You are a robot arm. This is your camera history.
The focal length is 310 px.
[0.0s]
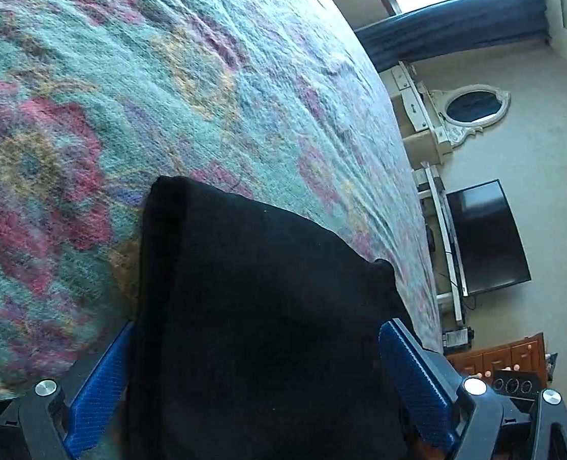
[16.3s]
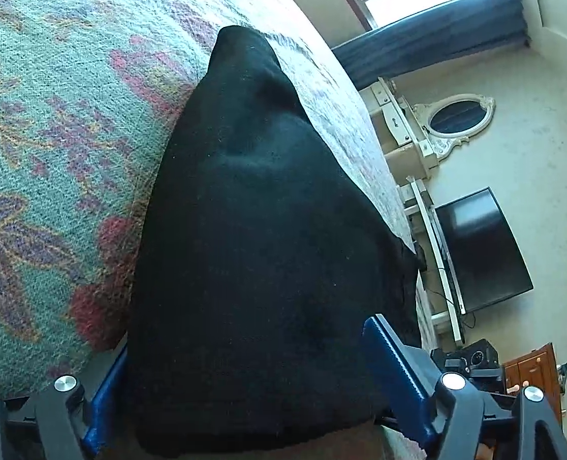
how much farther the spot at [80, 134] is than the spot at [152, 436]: 1 inch.
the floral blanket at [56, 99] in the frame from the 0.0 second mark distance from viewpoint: 4 inches.
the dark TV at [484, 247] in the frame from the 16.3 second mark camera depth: 70 inches.
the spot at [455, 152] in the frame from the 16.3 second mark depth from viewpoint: 97 inches.
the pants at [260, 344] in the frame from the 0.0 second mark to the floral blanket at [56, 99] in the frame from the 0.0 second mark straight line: 6 inches.
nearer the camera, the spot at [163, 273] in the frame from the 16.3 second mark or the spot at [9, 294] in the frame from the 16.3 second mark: The spot at [9, 294] in the frame from the 16.3 second mark.
